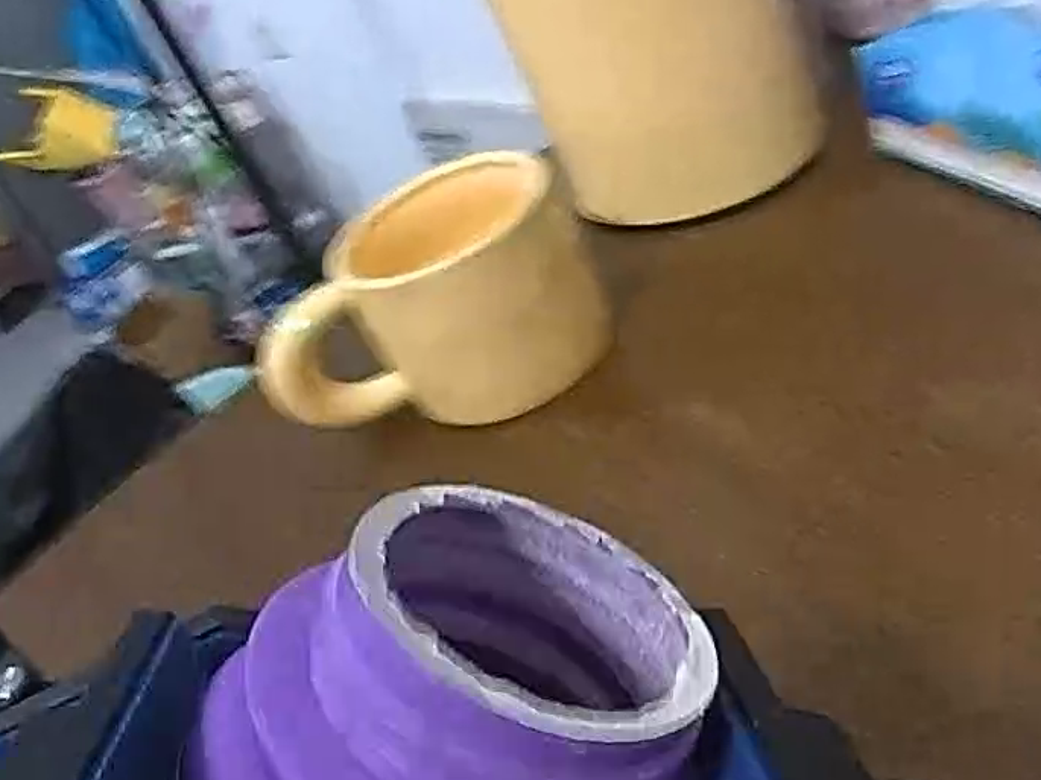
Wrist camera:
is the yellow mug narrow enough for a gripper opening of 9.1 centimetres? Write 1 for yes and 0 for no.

0

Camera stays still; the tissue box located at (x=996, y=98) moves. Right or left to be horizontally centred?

left

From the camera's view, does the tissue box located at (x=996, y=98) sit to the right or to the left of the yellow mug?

right

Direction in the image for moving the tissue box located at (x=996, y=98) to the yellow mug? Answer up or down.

down

